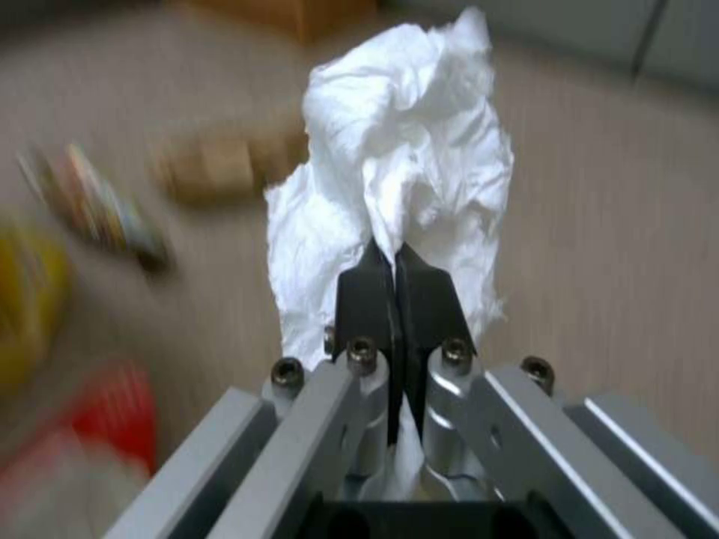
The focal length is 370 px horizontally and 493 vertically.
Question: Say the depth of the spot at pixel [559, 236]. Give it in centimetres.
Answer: 36.0 cm.

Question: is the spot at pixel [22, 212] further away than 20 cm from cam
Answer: Yes.

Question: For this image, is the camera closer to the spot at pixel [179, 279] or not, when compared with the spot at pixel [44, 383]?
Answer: No.

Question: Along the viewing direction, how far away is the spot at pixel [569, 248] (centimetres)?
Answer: 34.8 cm.

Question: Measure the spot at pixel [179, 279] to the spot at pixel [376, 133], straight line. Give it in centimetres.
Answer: 22.9 cm.

